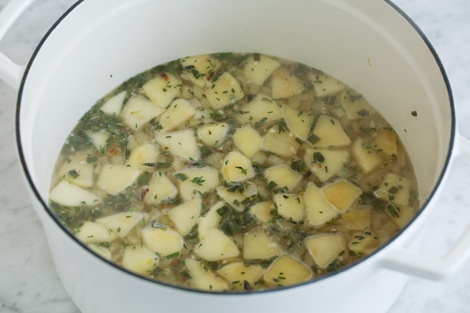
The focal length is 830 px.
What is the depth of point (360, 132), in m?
0.57
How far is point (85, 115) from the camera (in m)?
0.58
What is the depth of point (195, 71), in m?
0.60
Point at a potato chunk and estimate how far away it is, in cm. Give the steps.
Position in the image: (72, 195)
Opposite edges: (50, 191), (100, 200)
Size in pixels = √((100 − 50)² + (200 − 191)²) = 51 px
True size ≈ 3.3 cm
Distance = focal length × true size ÷ size in pixels = 830 × 3.3 ÷ 51 = 53.7 cm
